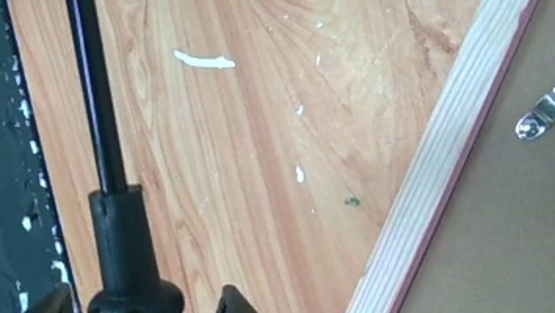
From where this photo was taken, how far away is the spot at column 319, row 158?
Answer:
277mm
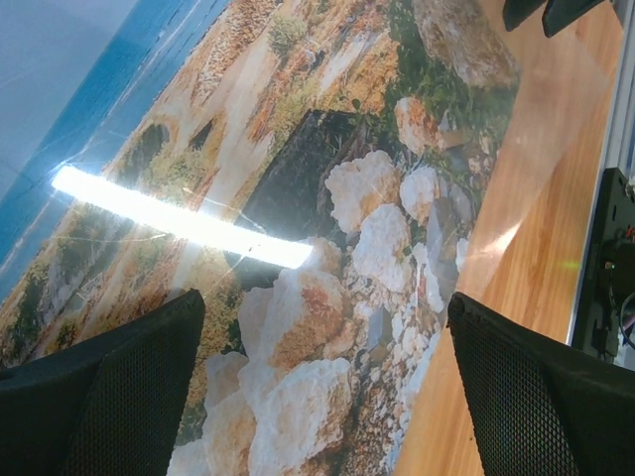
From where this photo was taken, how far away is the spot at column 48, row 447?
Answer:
68mm
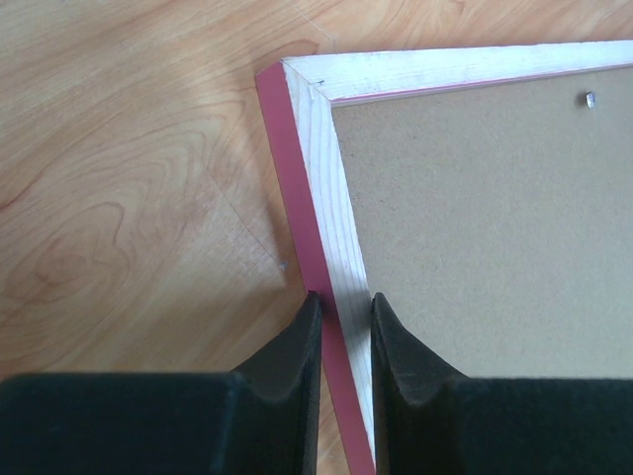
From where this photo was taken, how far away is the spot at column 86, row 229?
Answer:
119mm
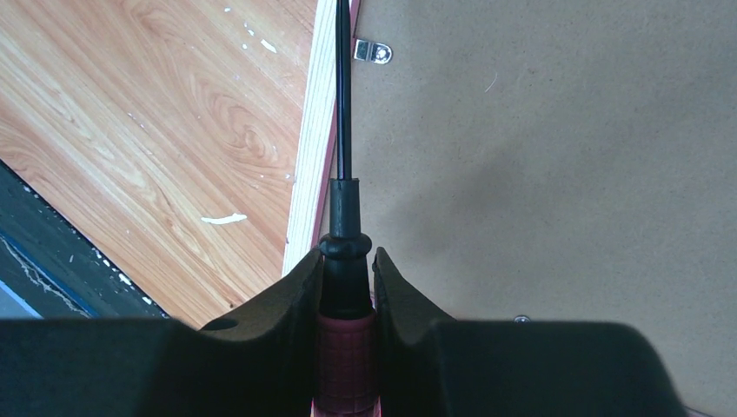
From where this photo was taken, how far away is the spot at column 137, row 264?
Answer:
270mm
